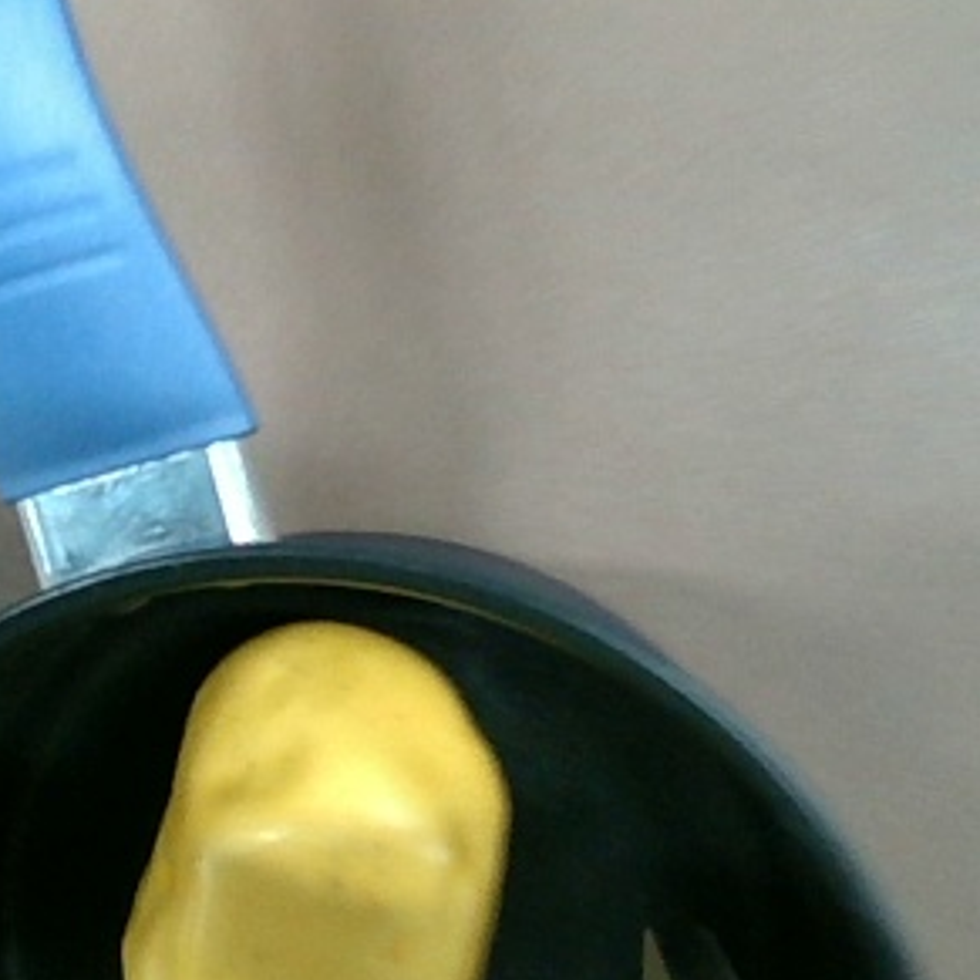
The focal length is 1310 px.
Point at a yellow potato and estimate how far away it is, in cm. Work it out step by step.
Position in the image: (318, 887)
Opposite edges: (151, 853), (490, 953)
Size in the image = sqrt((490 - 151)**2 + (953 - 853)**2) = 353 px
Actual size ~ 5.1 cm
Depth = focal length * actual size / size in the image = 1310 * 5.1 / 353 = 18.9 cm
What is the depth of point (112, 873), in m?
0.247
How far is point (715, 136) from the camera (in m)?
0.238
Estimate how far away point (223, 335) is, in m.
0.253
